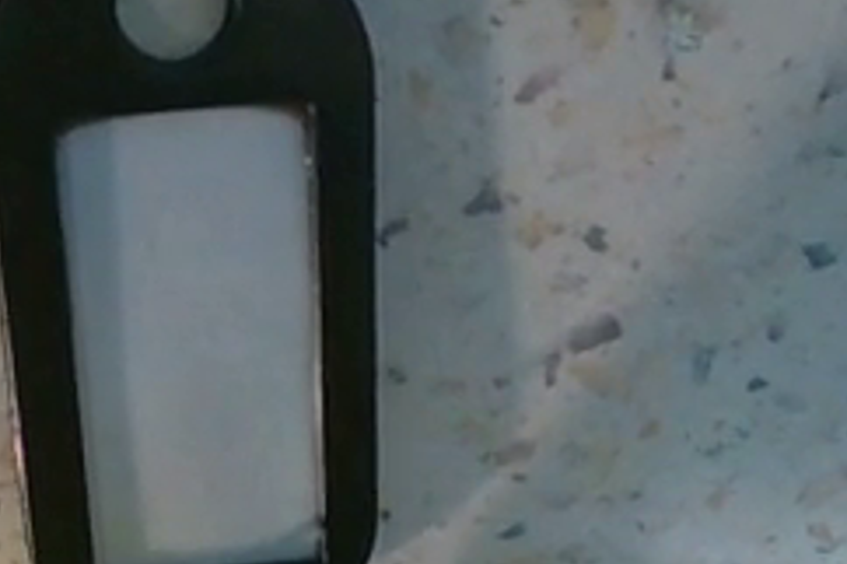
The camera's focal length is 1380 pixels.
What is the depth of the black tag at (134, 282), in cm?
8.2
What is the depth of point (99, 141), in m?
0.078
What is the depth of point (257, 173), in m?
0.081
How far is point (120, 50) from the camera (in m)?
0.075
